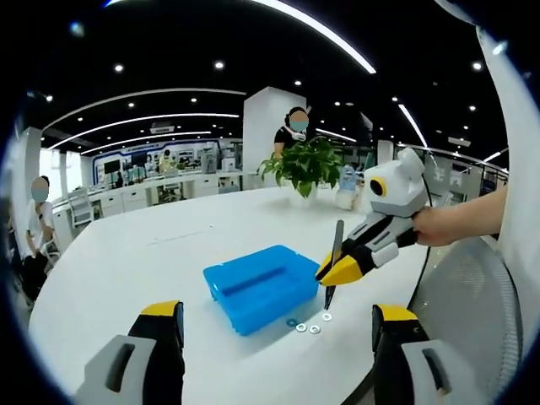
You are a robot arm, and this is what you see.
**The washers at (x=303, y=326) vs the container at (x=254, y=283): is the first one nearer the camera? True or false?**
true

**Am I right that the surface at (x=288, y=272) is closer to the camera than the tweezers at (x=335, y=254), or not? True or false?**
false

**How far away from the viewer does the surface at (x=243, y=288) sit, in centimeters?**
29.8

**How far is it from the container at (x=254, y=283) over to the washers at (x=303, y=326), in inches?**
5.0

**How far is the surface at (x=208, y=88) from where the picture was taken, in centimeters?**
258.1

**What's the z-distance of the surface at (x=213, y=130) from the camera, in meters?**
4.720

